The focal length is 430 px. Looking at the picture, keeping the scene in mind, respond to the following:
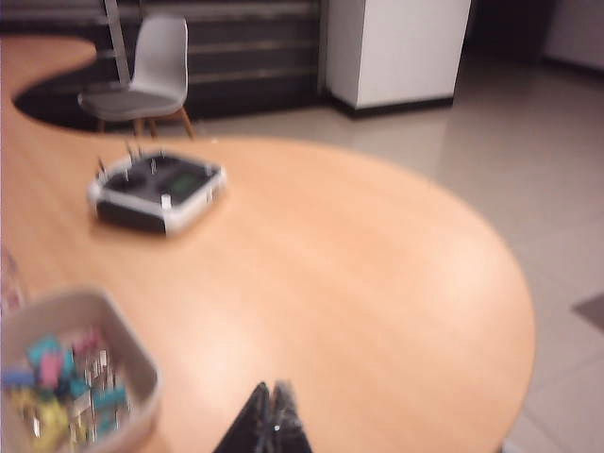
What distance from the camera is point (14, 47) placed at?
169.7 centimetres

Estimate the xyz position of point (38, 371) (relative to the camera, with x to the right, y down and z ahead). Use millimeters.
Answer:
(-228, 124, 365)

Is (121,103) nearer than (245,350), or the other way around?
(245,350)

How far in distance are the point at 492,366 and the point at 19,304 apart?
47.4 cm

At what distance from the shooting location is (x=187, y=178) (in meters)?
0.651

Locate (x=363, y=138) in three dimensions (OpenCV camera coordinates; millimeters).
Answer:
(426, -656, 3238)

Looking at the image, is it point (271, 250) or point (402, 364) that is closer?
point (402, 364)

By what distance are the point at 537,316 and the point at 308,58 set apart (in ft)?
9.470

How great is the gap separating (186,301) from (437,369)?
27.5 centimetres

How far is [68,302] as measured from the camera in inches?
16.47

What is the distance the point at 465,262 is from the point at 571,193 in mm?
2368

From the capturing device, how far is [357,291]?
1.659ft

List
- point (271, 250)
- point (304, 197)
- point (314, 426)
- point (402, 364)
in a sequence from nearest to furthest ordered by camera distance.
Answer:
point (314, 426)
point (402, 364)
point (271, 250)
point (304, 197)

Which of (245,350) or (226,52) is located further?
(226,52)

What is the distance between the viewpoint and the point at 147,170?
2.129 feet

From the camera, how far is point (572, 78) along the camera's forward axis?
199.67 inches

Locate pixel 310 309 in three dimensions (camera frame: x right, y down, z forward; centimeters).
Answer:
(0.4, 9.4, 47.8)

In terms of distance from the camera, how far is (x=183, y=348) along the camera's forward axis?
0.424m

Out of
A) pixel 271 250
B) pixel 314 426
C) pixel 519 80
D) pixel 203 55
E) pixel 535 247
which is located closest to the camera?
pixel 314 426

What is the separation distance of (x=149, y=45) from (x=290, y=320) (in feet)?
7.228

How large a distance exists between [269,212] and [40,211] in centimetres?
34.0

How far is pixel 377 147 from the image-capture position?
10.080 ft

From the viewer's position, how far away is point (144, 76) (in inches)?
91.72
